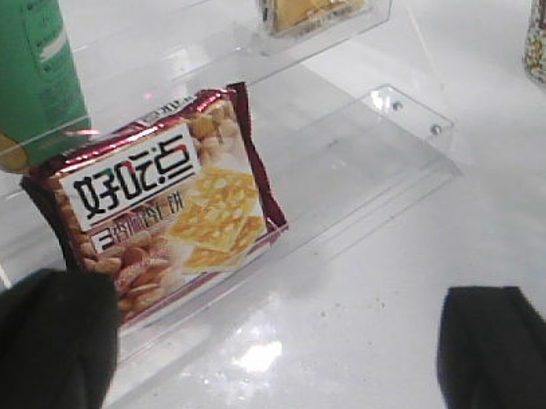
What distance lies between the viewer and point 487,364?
0.089m

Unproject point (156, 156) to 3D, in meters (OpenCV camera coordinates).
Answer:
(-0.069, -0.029, 0.388)

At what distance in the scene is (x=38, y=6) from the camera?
0.340m

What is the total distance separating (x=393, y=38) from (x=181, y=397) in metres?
0.443

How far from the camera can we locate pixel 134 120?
0.404 m

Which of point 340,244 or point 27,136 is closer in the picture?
point 27,136

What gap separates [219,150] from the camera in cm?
41.3

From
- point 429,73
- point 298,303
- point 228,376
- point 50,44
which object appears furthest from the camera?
point 429,73

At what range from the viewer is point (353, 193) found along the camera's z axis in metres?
0.523

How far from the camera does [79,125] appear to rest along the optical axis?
0.392 m

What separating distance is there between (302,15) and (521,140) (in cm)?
22.5

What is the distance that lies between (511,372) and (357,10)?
0.452m

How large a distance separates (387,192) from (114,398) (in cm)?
25.3

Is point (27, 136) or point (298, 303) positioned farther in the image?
point (298, 303)

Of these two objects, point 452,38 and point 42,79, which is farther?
point 452,38

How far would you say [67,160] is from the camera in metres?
0.369

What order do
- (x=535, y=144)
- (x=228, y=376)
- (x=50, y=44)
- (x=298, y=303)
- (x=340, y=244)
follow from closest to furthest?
(x=50, y=44) < (x=228, y=376) < (x=298, y=303) < (x=340, y=244) < (x=535, y=144)

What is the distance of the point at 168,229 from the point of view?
1.338ft

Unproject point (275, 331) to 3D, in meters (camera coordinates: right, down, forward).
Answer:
(0.002, 0.083, 0.434)

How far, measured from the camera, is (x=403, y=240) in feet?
1.593

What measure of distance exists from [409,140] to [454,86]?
0.310 ft

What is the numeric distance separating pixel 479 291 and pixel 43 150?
12.85 inches

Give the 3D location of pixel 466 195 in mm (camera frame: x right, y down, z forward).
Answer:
(152, -7, 516)
